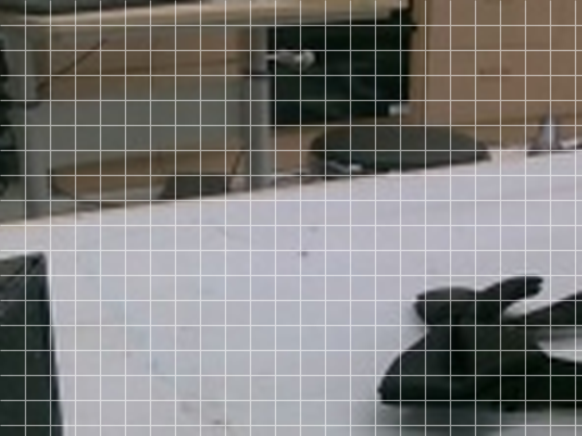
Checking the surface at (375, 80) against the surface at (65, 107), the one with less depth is the surface at (65, 107).
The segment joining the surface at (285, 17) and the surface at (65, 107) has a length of two feet.
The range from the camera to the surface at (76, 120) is six feet.
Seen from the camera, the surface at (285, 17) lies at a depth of five feet.
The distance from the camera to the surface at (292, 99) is ten feet.
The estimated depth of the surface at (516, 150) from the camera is ten feet.
